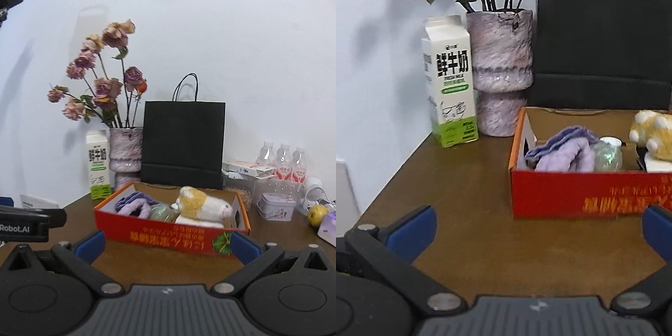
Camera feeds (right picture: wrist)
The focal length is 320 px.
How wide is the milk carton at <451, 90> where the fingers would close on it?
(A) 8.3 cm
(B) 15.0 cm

(A)

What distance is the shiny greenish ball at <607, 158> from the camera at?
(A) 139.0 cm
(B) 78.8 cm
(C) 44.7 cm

(C)

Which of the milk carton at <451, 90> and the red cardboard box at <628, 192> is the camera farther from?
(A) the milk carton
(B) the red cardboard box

(A)

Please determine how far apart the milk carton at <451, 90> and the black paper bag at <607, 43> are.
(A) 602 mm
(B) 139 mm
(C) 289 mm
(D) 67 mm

(C)

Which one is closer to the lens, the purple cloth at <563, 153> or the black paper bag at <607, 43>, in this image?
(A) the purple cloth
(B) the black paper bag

(A)

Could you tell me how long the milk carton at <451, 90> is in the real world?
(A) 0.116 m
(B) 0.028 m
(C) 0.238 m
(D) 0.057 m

(C)

